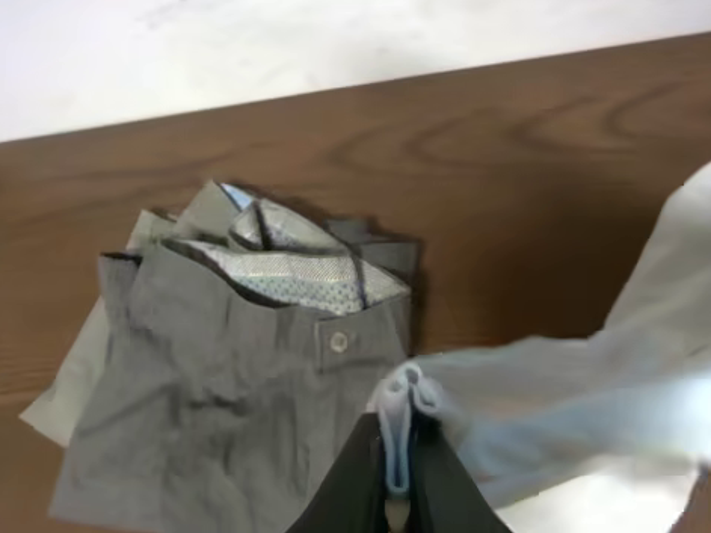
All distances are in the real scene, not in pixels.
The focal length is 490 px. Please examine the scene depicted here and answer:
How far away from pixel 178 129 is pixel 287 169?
0.17 m

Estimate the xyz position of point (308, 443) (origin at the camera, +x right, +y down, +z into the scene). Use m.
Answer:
(-0.034, 0.131, 0.368)

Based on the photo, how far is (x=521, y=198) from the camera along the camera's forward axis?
0.47 metres

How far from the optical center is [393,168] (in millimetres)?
528

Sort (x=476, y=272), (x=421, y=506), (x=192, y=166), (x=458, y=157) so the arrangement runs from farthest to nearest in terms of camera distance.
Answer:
(x=192, y=166), (x=458, y=157), (x=476, y=272), (x=421, y=506)

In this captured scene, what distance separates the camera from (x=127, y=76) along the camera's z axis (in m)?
0.59

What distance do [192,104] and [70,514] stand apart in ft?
1.51

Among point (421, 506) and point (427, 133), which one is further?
point (427, 133)

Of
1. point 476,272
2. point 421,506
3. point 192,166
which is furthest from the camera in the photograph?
point 192,166

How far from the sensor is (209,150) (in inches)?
23.83

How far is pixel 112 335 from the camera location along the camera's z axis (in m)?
0.47

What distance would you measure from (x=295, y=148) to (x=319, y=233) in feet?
0.56

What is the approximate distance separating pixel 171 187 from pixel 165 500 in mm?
355

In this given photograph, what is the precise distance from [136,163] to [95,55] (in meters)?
0.13

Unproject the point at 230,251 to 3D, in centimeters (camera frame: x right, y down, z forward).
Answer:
(-10.6, -1.3, 43.2)

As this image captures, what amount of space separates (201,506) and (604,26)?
0.59 m

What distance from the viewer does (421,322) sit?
1.479 ft

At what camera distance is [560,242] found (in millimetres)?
447

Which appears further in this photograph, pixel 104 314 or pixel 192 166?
pixel 192 166

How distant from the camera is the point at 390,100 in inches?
22.32

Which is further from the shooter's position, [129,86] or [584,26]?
[129,86]

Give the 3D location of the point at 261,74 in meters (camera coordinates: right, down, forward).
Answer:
(-0.108, -0.224, 0.582)

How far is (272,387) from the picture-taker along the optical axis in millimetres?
417
